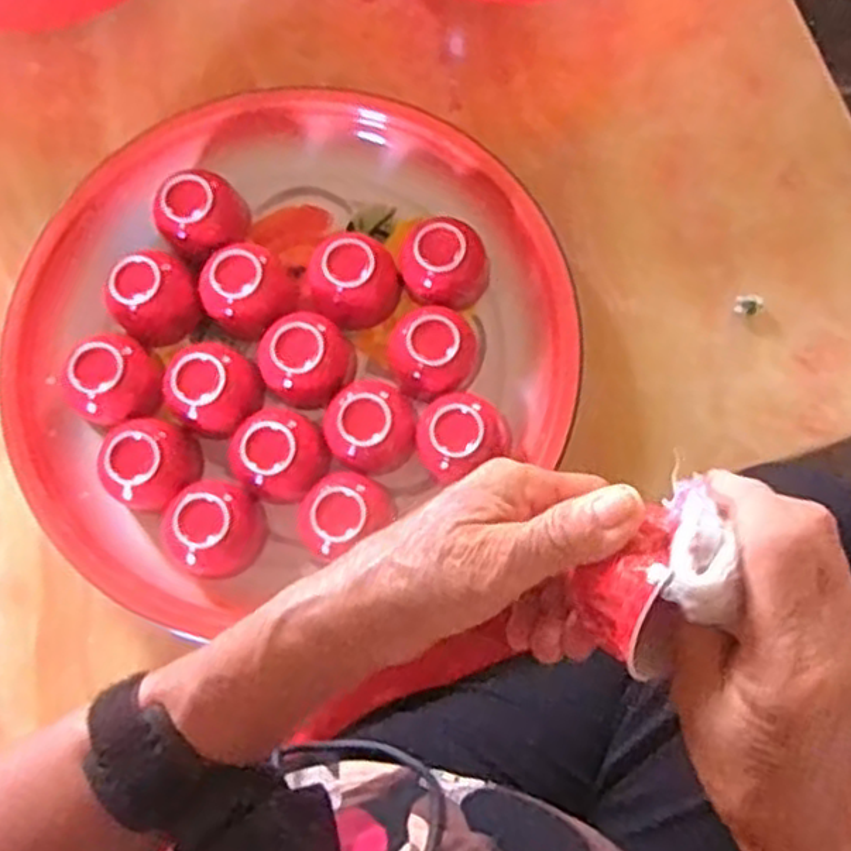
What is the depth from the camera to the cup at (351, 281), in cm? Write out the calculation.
Opposite edges: (351, 232), (351, 331)
Physical size parallel to the image plane ≈ 6.0 cm
Size in the image = 331 - 232 = 99 px
Focal length ≈ 920 px
Depth = focal length × physical size / size in the image = 920 × 6.0 / 99 = 55.8 cm
